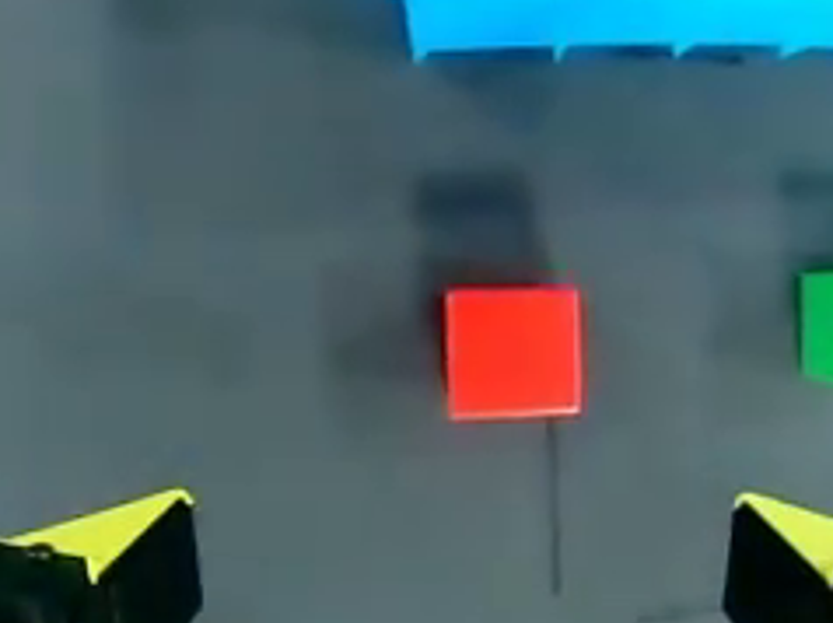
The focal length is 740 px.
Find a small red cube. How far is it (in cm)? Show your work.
Position in the image: (509, 334)
Endpoints: (446, 353), (579, 353)
Apparent size = 579 − 446 = 133 px
Real size ≈ 3.0 cm
Distance from the camera = focal length × real size ÷ apparent size = 740 × 3.0 ÷ 133 = 16.7 cm
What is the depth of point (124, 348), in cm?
18.8
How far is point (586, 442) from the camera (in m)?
0.190
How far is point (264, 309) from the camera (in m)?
0.190
